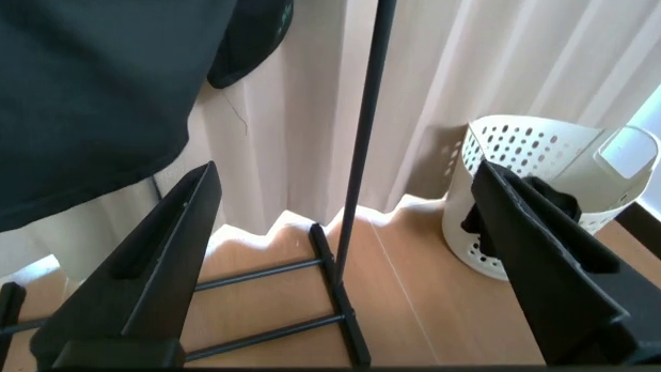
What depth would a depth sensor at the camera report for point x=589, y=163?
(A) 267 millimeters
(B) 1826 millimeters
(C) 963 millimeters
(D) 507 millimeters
(C)
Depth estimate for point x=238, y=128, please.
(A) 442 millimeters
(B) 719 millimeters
(B)
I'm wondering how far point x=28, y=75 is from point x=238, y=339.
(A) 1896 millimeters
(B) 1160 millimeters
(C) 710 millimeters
(C)
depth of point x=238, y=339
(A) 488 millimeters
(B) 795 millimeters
(B)
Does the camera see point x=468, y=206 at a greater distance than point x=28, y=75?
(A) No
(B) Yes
(B)
